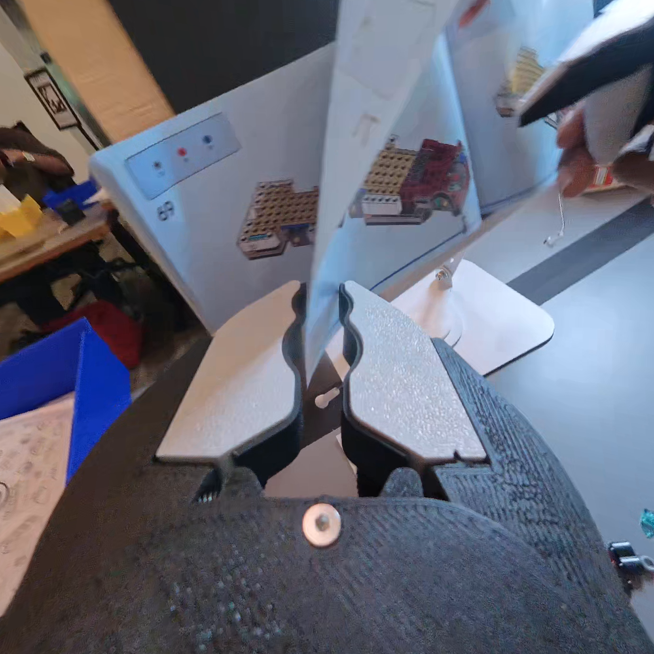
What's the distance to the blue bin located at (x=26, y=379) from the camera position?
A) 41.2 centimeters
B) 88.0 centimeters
A
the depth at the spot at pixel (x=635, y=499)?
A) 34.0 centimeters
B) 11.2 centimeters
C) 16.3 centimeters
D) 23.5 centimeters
D
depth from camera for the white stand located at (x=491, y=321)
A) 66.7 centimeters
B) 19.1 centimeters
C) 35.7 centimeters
C
